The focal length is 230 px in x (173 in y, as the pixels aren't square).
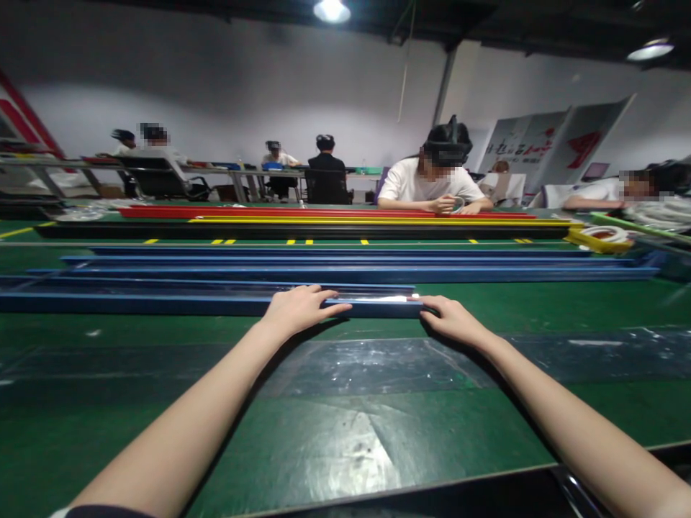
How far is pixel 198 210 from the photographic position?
0.934 meters

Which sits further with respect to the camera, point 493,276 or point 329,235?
point 329,235

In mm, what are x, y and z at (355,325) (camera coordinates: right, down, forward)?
(16, 144, 368)

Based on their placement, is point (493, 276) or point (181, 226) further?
point (181, 226)

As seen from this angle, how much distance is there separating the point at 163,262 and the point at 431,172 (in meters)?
1.191

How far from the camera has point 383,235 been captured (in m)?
0.761

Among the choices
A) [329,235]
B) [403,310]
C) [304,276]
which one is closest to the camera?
[403,310]

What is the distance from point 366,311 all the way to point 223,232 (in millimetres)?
628

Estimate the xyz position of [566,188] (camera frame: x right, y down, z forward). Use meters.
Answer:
(1.986, -0.846, 1.905)

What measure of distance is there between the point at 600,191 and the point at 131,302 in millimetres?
2410

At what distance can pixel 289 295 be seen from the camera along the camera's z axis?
338mm

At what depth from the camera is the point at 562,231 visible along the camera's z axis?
0.829 meters

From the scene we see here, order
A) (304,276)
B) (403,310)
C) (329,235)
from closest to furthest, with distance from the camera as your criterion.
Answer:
(403,310) → (304,276) → (329,235)

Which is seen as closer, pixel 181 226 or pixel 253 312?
pixel 253 312

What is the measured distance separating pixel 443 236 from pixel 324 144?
286.3 cm

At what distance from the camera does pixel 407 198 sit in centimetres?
122.1

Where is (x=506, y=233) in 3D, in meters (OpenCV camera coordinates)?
(0.589, -0.124, 0.789)

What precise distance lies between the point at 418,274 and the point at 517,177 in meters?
4.083

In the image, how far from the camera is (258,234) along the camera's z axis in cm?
77.1

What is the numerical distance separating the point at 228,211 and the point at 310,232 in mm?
369

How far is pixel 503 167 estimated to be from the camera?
3055 mm

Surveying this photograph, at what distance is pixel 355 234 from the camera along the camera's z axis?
771 millimetres

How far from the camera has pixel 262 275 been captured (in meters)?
0.448
